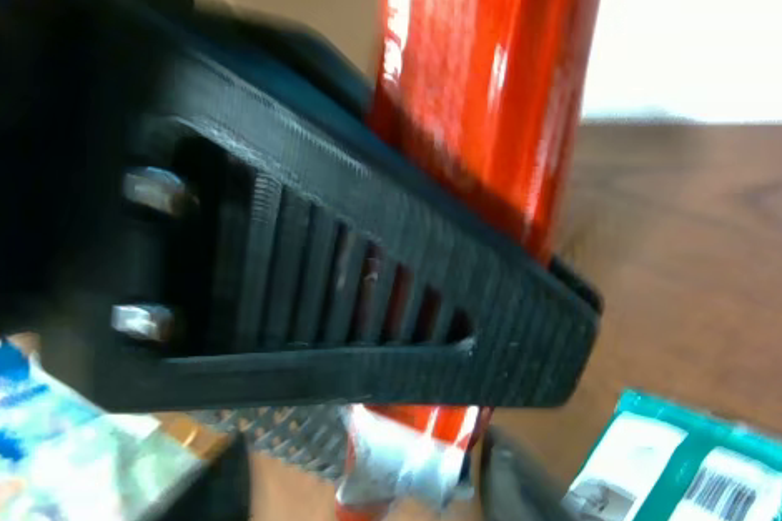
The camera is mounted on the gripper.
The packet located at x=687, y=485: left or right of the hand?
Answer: Right
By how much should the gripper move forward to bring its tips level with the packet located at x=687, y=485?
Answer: Approximately 213 mm
